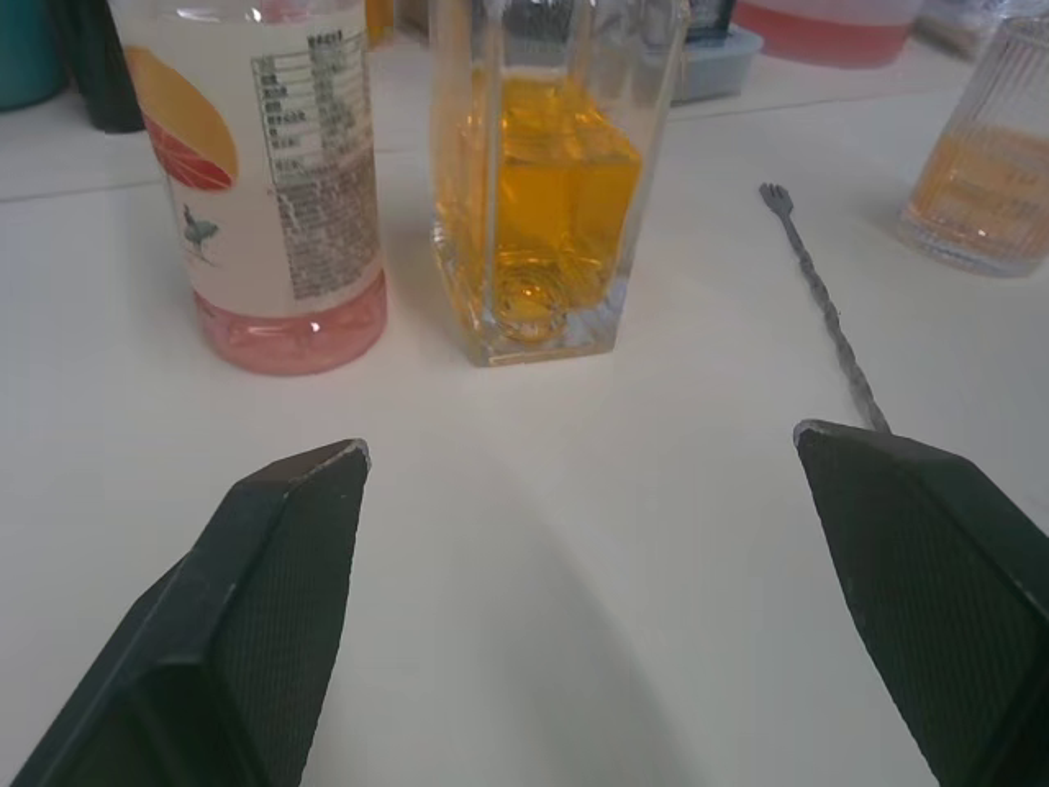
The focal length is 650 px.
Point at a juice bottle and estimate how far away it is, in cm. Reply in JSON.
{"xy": [249, 86], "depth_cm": 15.3}
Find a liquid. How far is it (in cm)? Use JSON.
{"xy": [569, 168], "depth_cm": 18.5}
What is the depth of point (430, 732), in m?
0.14
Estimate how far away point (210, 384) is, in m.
0.21
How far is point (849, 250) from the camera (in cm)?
31.4
